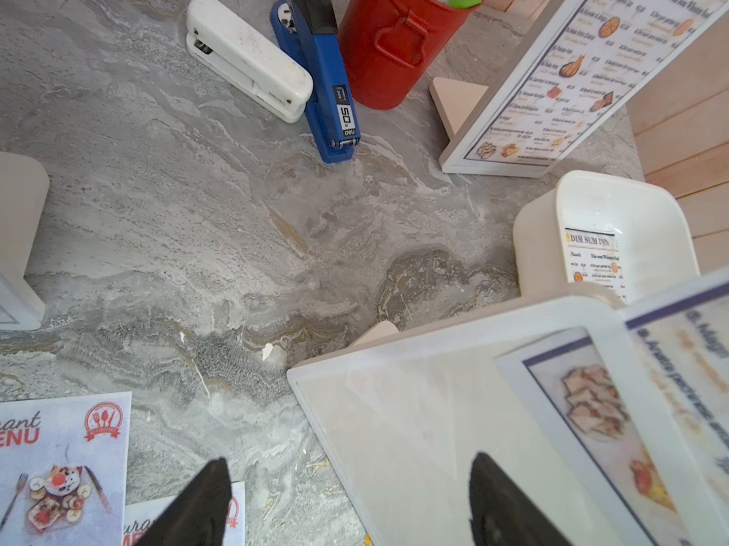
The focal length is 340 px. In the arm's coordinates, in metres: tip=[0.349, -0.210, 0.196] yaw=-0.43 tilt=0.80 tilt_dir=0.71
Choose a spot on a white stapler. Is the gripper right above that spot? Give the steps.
White stapler: at (223, 43)
Spot straight below the gripper: (254, 405)
Error right in the picture ≈ -0.045 m
Error up in the picture ≈ 0.250 m
Picture right, in the arm's axes = (cos(yaw), sin(yaw)) = (cos(-0.43), sin(-0.43)) = (0.909, -0.417)
Picture up, in the arm's axes = (-sin(yaw), cos(yaw)) = (0.417, 0.909)
Move = error right × picture right + error up × picture up = -0.045 × (0.909, -0.417) + 0.250 × (0.417, 0.909) = (0.063, 0.246) m
Target = tip + move = (0.349, -0.210) + (0.063, 0.246) = (0.412, 0.036) m
Length of the move = √(0.063² + 0.246²) = 0.254 m
Lined up (within 0.02 m)? 0.254 ≥ 0.02, so no
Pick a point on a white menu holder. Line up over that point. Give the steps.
White menu holder: at (420, 397)
Spot straight below the gripper: (254, 405)
Error right in the picture ≈ 0.060 m
Error up in the picture ≈ 0.012 m
Picture right, in the arm's axes = (cos(yaw), sin(yaw)) = (cos(-0.43), sin(-0.43)) = (0.909, -0.417)
Picture up, in the arm's axes = (-sin(yaw), cos(yaw)) = (0.417, 0.909)
Move = error right × picture right + error up × picture up = 0.060 × (0.909, -0.417) + 0.012 × (0.417, 0.909) = (0.060, -0.014) m
Target = tip + move = (0.349, -0.210) + (0.060, -0.014) = (0.409, -0.224) m
Length of the move = √(0.060² + (-0.014)²) = 0.062 m
Lined up to begin with (within 0.02 m)? 0.062 ≥ 0.02, so no
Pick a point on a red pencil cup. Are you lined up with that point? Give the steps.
Red pencil cup: at (396, 26)
Spot straight below the gripper: (254, 405)
Error right in the picture ≈ 0.075 m
Error up in the picture ≈ 0.262 m
Picture right, in the arm's axes = (cos(yaw), sin(yaw)) = (cos(-0.43), sin(-0.43)) = (0.909, -0.417)
Picture up, in the arm's axes = (-sin(yaw), cos(yaw)) = (0.417, 0.909)
Move = error right × picture right + error up × picture up = 0.075 × (0.909, -0.417) + 0.262 × (0.417, 0.909) = (0.177, 0.207) m
Target = tip + move = (0.349, -0.210) + (0.177, 0.207) = (0.526, -0.003) m
Length of the move = √(0.177² + 0.207²) = 0.272 m
Lined up (within 0.02 m)? 0.272 ≥ 0.02, so no
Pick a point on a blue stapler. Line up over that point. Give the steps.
Blue stapler: at (301, 15)
Spot straight below the gripper: (254, 405)
Error right in the picture ≈ 0.012 m
Error up in the picture ≈ 0.288 m
Picture right, in the arm's axes = (cos(yaw), sin(yaw)) = (cos(-0.43), sin(-0.43)) = (0.909, -0.417)
Picture up, in the arm's axes = (-sin(yaw), cos(yaw)) = (0.417, 0.909)
Move = error right × picture right + error up × picture up = 0.012 × (0.909, -0.417) + 0.288 × (0.417, 0.909) = (0.131, 0.257) m
Target = tip + move = (0.349, -0.210) + (0.131, 0.257) = (0.480, 0.047) m
Length of the move = √(0.131² + 0.257²) = 0.288 m
Lined up to begin with (within 0.02 m)? 0.288 ≥ 0.02, so no
